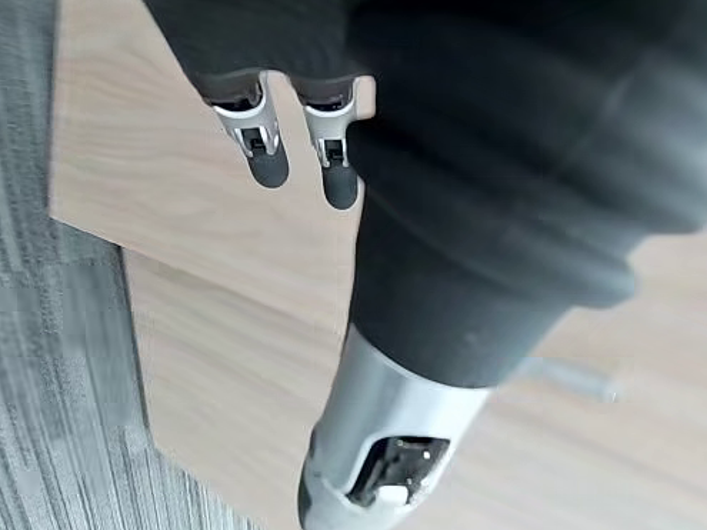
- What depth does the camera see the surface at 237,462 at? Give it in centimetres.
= 65.3
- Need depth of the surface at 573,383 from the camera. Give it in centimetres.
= 32.6
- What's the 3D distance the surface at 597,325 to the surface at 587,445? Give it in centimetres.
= 9.6
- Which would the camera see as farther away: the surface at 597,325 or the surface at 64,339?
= surface at 64,339
